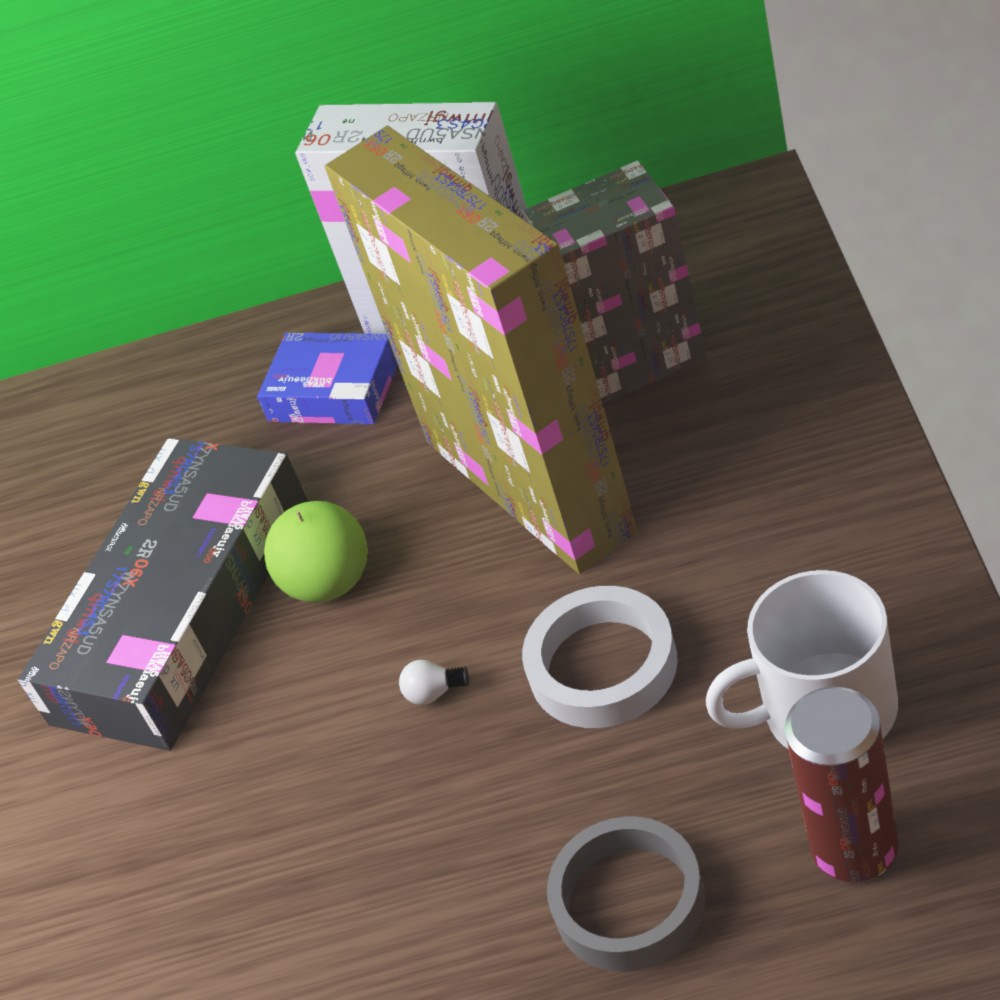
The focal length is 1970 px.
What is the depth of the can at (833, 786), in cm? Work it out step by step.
Physical span ≈ 5.1 cm
Endpoints: (798, 794), (887, 776)
Span in the image = √((887 - 798)² + (794 - 776)²) = 91 px
Distance from the camera = focal length · physical span / span in the image = 1970 · 5.1 / 91 = 110.4 cm
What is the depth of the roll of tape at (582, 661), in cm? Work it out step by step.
Physical span ≈ 10.0 cm
Endpoints: (527, 676), (672, 637)
Span in the image = √((672 - 527)² + (676 - 637)²) = 150 px
Distance from the camera = focal length · physical span / span in the image = 1970 · 10.0 / 150 = 131.3 cm
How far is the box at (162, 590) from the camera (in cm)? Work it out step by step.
Physical span ≈ 24.2 cm
Endpoints: (84, 732), (242, 448)
Span in the image = √((242 - 84)² + (732 - 448)²) = 325 px
Distance from the camera = focal length · physical span / span in the image = 1970 · 24.2 / 325 = 146.7 cm
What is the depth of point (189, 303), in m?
1.797
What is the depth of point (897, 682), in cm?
127.3
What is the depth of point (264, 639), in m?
1.425
